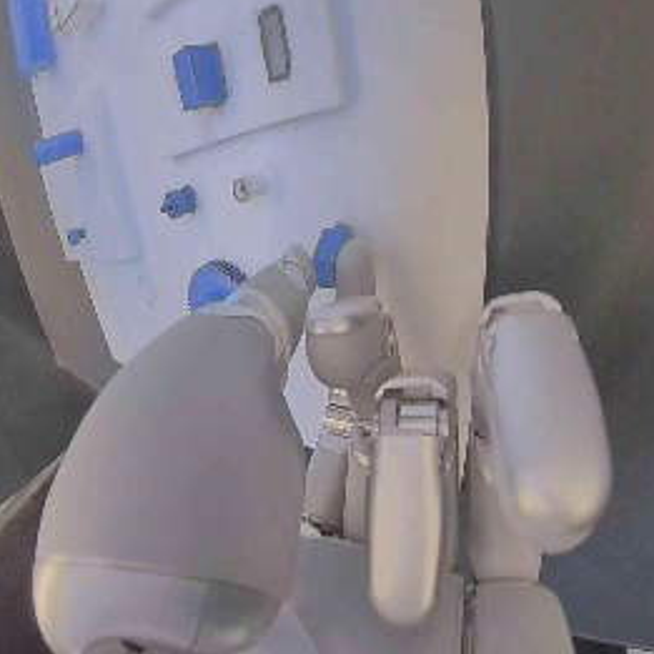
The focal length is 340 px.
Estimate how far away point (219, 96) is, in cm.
13.7
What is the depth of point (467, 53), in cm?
8.8
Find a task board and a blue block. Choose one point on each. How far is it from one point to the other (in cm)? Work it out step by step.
Task board: at (311, 61), depth ≈ 11.3 cm
Blue block: at (196, 76), depth ≈ 12.7 cm
Difference in the image plane ≈ 4.8 cm
Depth difference = 12.7 − 11.3 = 1.4 cm
Total distance = √(difference in the image plane² + depth difference²) = √(4.8² + 1.4²) = 5.0 cm
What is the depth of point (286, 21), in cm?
11.0
